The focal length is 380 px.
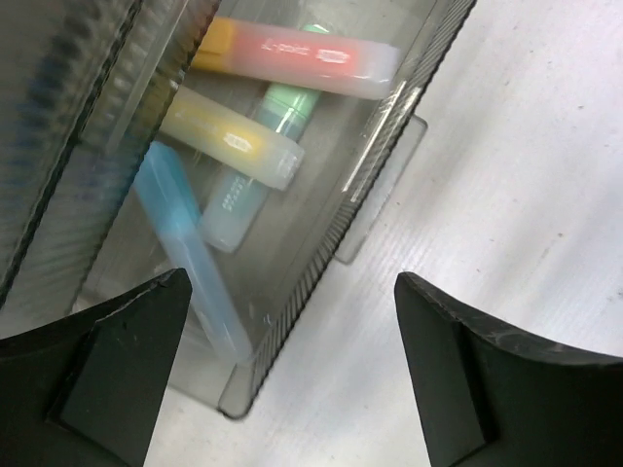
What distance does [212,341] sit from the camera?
0.691 ft

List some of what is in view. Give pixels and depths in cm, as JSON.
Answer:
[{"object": "box", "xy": [389, 107], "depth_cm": 21.2}]

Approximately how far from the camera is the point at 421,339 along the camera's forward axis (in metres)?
0.117

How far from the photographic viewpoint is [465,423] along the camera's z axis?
85 millimetres

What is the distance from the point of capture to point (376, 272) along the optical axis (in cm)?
22.3

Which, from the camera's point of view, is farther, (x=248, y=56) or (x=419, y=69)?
(x=419, y=69)

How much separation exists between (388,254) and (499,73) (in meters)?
0.119

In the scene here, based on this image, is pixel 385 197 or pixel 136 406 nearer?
pixel 136 406

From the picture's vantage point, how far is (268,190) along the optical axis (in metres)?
0.214

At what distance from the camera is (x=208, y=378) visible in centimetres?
22.7

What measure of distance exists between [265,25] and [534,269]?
7.98 inches

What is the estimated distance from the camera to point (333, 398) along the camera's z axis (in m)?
0.232

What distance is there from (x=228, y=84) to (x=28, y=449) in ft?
0.601

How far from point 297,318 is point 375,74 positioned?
13.6cm

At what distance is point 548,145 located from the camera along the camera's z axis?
0.718 feet

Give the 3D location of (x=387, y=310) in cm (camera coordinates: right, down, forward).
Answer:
(5.0, 4.4, 22.6)

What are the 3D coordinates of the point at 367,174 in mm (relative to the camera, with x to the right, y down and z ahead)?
(36, -35, 217)

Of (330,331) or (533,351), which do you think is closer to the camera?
(533,351)
